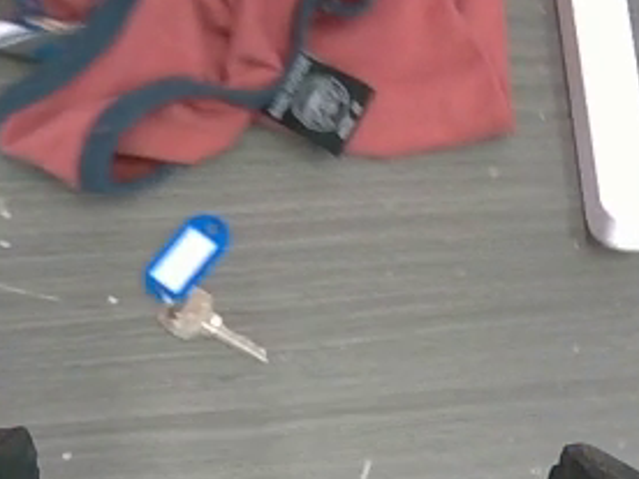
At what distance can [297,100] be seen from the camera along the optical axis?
1.417 feet

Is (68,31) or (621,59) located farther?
(621,59)

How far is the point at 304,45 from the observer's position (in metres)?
0.440

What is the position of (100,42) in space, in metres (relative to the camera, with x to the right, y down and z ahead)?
(-0.097, -0.086, 0.413)

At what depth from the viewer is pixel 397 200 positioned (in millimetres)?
446

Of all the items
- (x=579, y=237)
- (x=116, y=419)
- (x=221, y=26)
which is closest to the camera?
(x=116, y=419)

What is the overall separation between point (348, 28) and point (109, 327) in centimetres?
18.0

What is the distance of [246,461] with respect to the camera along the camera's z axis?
393mm

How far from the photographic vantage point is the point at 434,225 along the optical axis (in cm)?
44.4

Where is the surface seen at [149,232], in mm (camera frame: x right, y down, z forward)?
(-79, -3, 425)

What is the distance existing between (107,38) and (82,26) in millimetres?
17

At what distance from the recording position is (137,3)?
1.327 ft

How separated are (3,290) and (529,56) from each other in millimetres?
287

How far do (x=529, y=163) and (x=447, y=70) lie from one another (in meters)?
0.063

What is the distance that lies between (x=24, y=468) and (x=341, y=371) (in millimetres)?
280

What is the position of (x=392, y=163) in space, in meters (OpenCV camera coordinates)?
(0.035, -0.036, 0.453)

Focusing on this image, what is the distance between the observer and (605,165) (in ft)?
1.458

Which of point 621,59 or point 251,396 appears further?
point 621,59

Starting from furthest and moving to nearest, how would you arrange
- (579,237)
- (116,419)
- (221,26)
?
(579,237) → (221,26) → (116,419)

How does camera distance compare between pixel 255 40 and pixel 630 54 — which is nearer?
pixel 255 40

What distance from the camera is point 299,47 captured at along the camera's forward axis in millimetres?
425

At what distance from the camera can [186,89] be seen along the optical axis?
0.406 m

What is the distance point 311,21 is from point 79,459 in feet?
0.748
